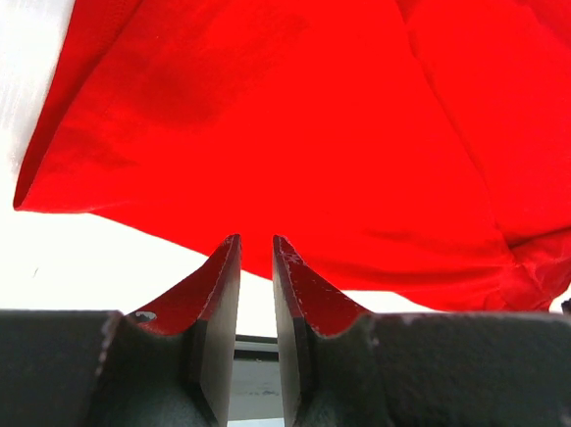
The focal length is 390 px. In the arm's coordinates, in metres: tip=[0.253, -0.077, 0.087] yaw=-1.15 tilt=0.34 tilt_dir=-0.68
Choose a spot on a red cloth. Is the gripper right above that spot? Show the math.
Red cloth: pixel (367, 109)
Where the gripper would land: (215, 142)
Gap right in the picture ≈ 0.086 m
Gap up in the picture ≈ 0.006 m
Picture right, in the arm's axes = (cos(yaw), sin(yaw)) = (cos(-1.15), sin(-1.15)) = (0.408, -0.913)
Picture up, in the arm's axes = (-sin(yaw), cos(yaw)) = (0.913, 0.408)
Move = gap right · picture right + gap up · picture up = 0.086 · (0.408, -0.913) + 0.006 · (0.913, 0.408) = (0.041, -0.076) m
Goal = tip + move = (0.253, -0.077) + (0.041, -0.076) = (0.294, -0.153) m
Distance to move = √(0.041² + (-0.076)²) = 0.086 m
Lined up (within 0.02 m)? 0.086 ≥ 0.02, so no
